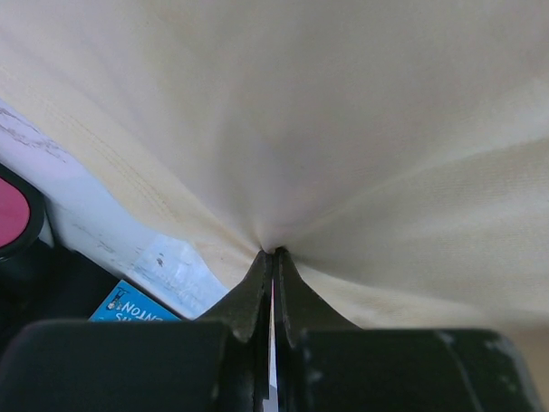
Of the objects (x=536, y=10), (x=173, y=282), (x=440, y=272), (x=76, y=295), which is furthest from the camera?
(x=76, y=295)

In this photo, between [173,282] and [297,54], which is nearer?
[297,54]

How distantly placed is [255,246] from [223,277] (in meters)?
0.063

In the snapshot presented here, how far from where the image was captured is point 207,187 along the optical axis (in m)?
0.147

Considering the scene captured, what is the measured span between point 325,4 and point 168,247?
17.6cm

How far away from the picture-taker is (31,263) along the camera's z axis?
0.314m

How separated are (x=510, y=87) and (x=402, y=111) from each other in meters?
0.022

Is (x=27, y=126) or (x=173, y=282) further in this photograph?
(x=173, y=282)

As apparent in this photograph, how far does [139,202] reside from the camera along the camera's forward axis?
18.3cm

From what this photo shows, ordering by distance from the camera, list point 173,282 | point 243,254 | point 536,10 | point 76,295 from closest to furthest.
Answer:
point 536,10 < point 243,254 < point 173,282 < point 76,295

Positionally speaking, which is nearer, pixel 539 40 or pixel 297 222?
pixel 539 40

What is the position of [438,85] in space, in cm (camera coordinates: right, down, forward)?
(3.6, -2.6, 7.7)

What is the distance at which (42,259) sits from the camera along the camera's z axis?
1.082 feet

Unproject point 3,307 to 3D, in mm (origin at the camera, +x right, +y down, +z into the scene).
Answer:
(-240, 90, 312)

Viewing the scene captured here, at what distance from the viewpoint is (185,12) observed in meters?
0.089

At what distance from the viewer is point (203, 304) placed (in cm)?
28.4

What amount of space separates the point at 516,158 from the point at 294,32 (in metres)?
0.059

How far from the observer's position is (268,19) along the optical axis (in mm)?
81

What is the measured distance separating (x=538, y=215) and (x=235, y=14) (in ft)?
0.291

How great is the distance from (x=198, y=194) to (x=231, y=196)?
2.0 centimetres

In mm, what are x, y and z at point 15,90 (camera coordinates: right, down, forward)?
(-114, -51, 157)

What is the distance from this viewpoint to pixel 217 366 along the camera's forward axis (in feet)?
0.109

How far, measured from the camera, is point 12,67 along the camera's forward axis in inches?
5.71
